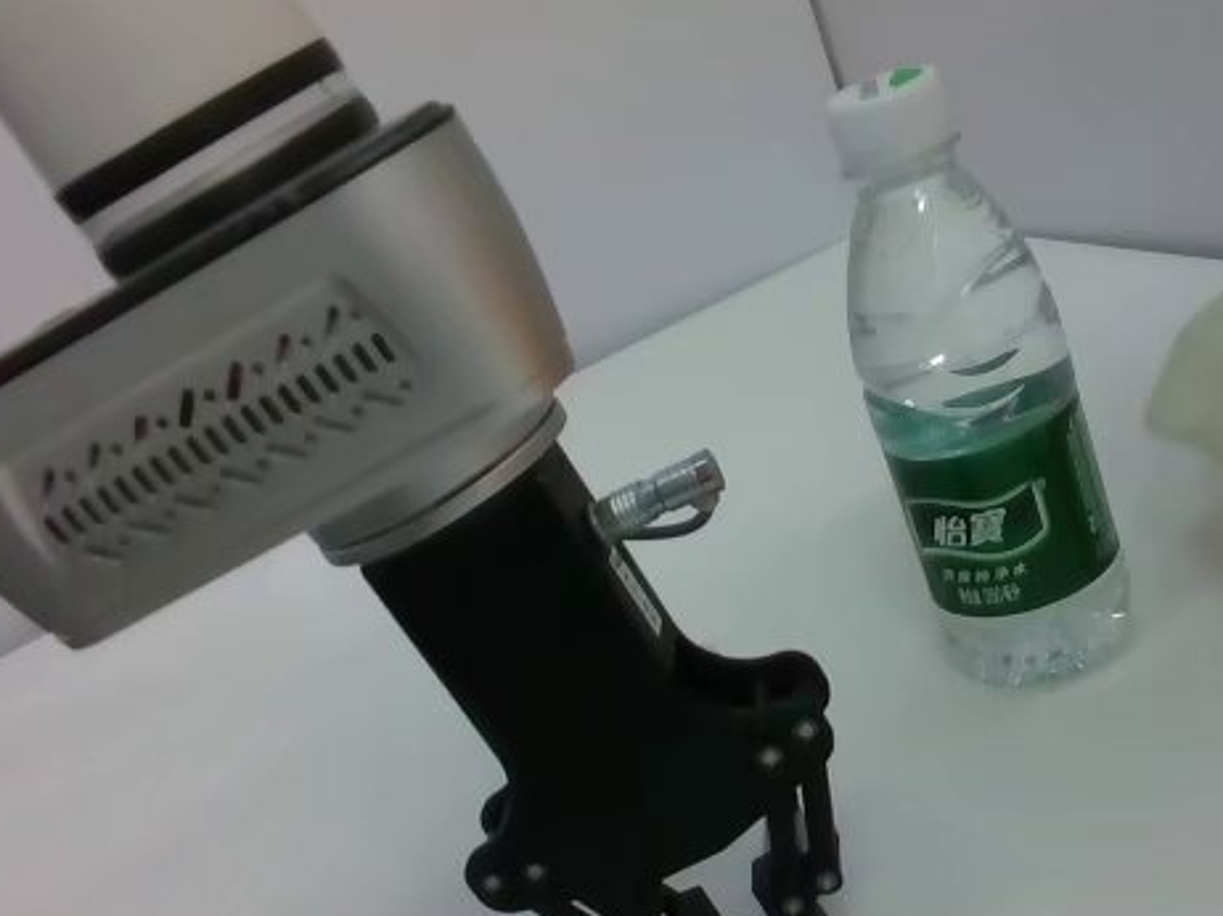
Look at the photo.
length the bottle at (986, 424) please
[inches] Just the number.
7.0
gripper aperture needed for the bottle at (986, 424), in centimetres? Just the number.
5.8
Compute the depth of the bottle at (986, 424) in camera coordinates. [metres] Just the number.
0.438
